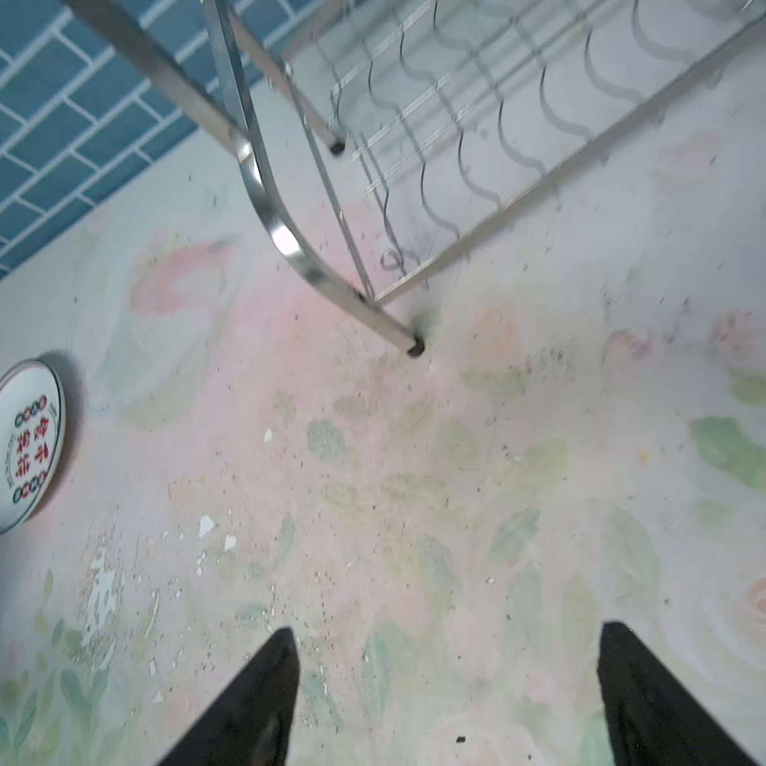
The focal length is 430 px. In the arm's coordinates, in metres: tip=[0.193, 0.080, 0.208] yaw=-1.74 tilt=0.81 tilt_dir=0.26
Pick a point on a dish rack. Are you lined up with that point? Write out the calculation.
Dish rack: pixel (456, 102)
Where the gripper would land if lowered straight down: (567, 562)
Error right in the image ≈ -0.072 m
Error up in the image ≈ 0.359 m
Image right, in the arm's axes = (cos(yaw), sin(yaw)) = (cos(-1.74), sin(-1.74)) = (-0.168, -0.986)
Image up, in the arm's axes = (-sin(yaw), cos(yaw)) = (0.986, -0.168)
Move = error right × image right + error up × image up = -0.072 × (-0.168, -0.986) + 0.359 × (0.986, -0.168) = (0.366, 0.011) m
Goal = tip + move = (0.193, 0.080) + (0.366, 0.011) = (0.559, 0.091) m
Distance to move = √(0.366² + 0.011²) = 0.366 m
Lined up (within 0.02 m)? 0.366 ≥ 0.02, so no
